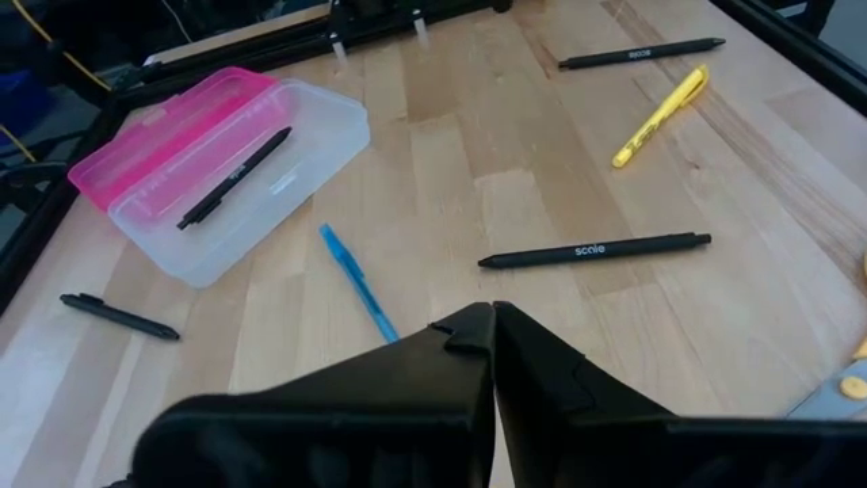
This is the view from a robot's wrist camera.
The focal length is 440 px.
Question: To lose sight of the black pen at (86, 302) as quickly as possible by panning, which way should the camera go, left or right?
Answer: right

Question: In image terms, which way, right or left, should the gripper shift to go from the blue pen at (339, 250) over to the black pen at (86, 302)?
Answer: left

